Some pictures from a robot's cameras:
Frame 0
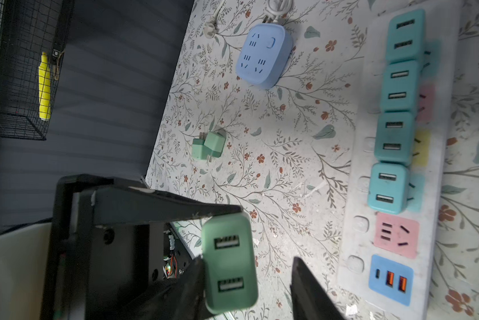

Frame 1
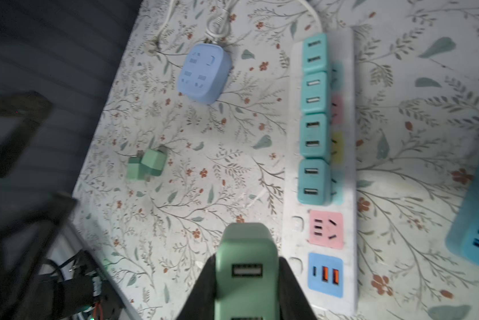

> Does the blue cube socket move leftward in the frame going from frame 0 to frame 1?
yes
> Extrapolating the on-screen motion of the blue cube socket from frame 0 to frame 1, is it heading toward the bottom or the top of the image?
the top
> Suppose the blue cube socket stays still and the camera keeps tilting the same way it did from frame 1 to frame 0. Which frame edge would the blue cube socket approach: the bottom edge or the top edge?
the bottom edge
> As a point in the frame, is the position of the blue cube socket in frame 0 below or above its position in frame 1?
below
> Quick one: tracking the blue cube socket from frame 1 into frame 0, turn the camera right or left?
right
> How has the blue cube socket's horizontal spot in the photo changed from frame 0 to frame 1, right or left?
left
